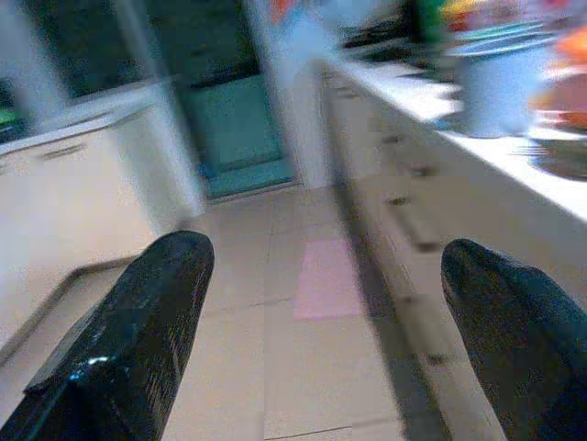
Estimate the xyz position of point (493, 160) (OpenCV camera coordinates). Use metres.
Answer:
(0.169, -0.051, 0.321)

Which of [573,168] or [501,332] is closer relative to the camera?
[501,332]

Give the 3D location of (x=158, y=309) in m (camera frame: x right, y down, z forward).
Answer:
(-0.025, 0.016, 0.066)

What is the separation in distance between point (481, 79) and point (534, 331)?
0.333m

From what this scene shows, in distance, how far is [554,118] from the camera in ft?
1.131

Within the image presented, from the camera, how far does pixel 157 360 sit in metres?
0.066

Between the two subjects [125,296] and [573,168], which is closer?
[125,296]

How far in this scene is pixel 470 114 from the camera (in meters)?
0.363

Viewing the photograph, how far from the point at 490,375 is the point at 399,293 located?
1009mm

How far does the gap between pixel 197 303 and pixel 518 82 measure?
351mm

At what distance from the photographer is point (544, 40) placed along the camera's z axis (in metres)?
0.316

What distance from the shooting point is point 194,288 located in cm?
8.6

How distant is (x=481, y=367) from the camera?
0.084 meters

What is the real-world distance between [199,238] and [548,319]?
0.076 meters

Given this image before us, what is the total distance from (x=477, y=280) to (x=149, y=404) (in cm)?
7.1

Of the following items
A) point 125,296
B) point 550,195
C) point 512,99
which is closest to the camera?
point 125,296

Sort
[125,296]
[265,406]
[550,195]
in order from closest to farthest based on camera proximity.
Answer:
[125,296] < [550,195] < [265,406]

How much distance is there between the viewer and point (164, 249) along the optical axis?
8.3 cm

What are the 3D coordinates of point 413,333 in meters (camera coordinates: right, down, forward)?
(0.298, 0.296, 0.970)

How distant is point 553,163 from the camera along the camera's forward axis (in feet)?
0.922

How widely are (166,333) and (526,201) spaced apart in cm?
28.8

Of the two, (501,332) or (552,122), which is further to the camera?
(552,122)

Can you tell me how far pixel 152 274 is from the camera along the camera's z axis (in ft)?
0.239
